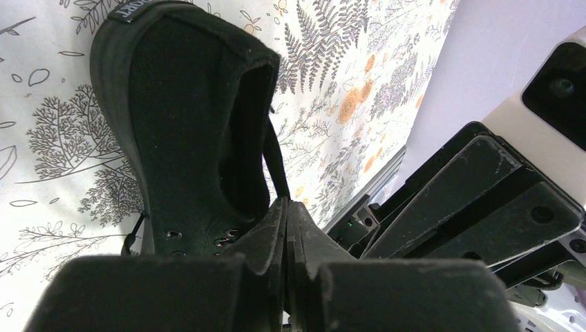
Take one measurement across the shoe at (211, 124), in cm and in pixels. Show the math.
Physical span ~ 7.2 cm
Edge pixels: (113, 132), (268, 120)
Span in pixels = sqrt((268 - 113)**2 + (132 - 120)**2) = 155 px
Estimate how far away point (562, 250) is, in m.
0.134
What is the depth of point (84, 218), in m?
0.157
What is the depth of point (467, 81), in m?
0.615
